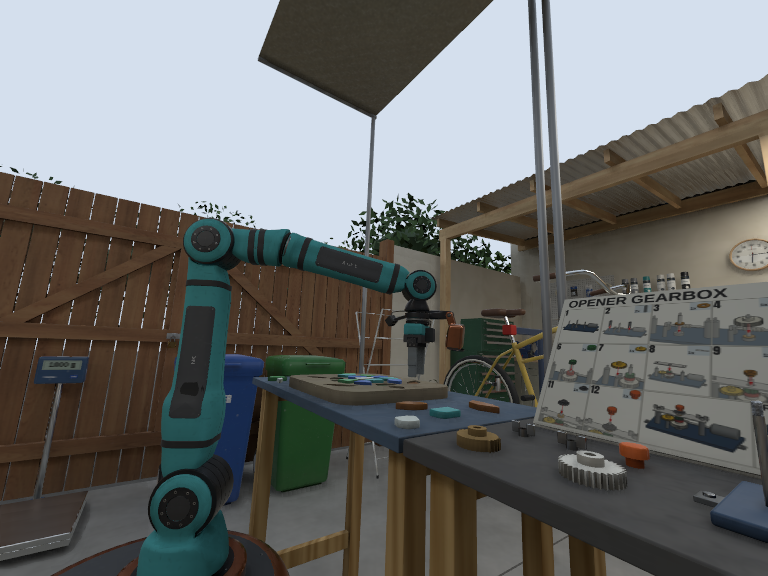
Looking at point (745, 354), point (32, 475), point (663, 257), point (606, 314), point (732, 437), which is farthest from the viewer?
point (663, 257)

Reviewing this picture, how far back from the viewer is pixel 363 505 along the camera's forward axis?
2.053 m

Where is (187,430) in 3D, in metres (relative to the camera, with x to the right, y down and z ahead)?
(-0.439, 0.318, 0.732)

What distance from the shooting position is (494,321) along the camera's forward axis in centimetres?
372.8

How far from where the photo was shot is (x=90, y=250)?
2.204 m

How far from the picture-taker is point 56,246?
6.928ft

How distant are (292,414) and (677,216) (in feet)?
14.233

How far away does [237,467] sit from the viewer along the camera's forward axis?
201.3 centimetres

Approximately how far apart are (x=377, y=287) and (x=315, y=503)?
6.067 feet

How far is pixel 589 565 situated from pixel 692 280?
154.79 inches

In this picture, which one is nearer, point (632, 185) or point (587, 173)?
point (587, 173)

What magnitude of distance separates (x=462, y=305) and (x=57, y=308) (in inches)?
146.86

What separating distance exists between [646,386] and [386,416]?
18.11 inches

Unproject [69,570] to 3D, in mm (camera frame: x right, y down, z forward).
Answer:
(-743, 667, 774)

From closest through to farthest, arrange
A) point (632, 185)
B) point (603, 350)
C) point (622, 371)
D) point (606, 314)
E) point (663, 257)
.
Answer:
point (622, 371), point (603, 350), point (606, 314), point (632, 185), point (663, 257)

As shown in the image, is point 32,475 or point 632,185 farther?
point 632,185

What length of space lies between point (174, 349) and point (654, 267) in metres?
4.761

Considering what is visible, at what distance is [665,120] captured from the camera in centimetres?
219.1

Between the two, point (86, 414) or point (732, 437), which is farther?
point (86, 414)

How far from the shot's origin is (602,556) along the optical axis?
0.671m

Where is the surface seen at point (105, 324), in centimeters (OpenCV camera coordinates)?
(-187.3, 24.5, 220.3)

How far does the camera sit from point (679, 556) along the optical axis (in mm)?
244

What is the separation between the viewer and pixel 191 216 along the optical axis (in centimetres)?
257.5
